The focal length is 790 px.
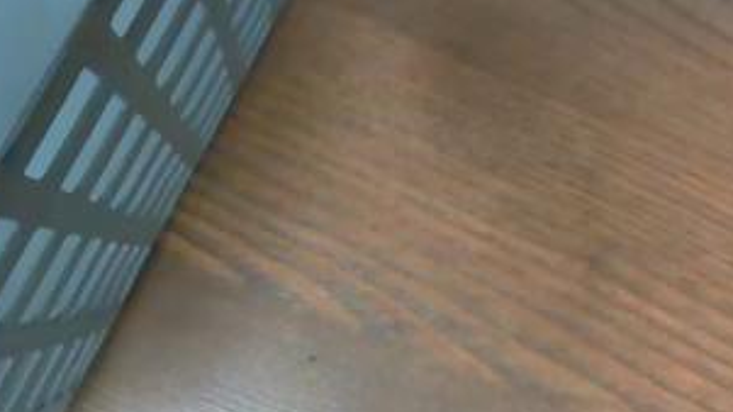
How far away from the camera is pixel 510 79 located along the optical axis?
389 mm

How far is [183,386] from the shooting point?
1.200 ft

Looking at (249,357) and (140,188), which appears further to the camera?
(249,357)

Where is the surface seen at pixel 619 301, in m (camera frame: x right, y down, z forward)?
(0.124, 0.046, 0.377)

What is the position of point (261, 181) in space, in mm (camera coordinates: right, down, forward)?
(-48, -11, 379)

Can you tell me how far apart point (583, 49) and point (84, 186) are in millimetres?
261

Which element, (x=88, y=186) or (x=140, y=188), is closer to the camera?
(x=88, y=186)

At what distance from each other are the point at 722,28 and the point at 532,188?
134mm

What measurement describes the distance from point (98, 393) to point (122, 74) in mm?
203

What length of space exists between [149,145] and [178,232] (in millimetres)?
113

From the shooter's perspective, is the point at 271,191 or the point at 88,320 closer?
the point at 88,320

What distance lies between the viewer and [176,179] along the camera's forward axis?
33.8 centimetres

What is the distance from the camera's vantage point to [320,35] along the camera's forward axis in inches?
15.30

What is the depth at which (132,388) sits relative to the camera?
36.5cm

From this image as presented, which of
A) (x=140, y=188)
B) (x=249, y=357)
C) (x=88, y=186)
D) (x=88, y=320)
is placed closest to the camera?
(x=88, y=186)

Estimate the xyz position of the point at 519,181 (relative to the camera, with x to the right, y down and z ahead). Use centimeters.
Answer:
(7.5, -1.2, 38.3)

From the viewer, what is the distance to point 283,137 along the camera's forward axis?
38.2 centimetres

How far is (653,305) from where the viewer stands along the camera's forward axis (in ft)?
1.238

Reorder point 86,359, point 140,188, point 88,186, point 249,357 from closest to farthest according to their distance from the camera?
point 88,186, point 140,188, point 86,359, point 249,357

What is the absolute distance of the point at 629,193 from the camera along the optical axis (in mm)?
384

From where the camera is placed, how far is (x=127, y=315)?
0.368 metres

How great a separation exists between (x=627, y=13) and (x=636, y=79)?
0.114 ft
